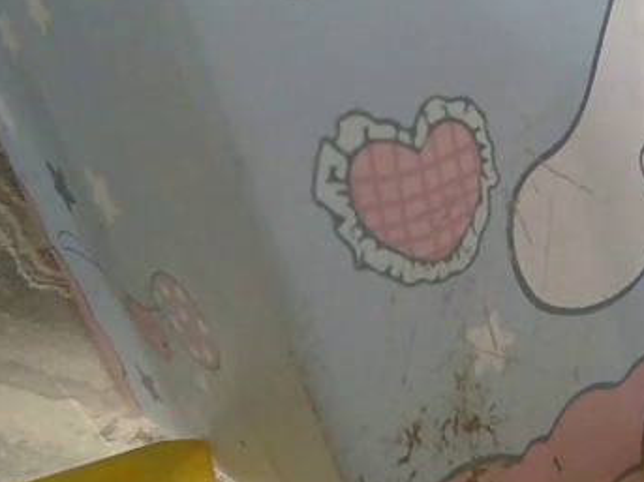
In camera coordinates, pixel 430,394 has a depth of 6.5 centimetres.
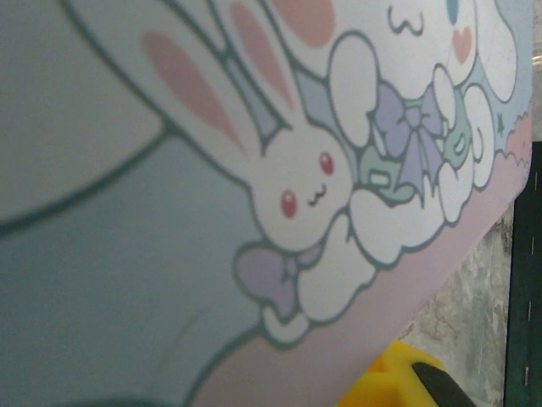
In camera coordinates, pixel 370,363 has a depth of 6.0 centimetres.
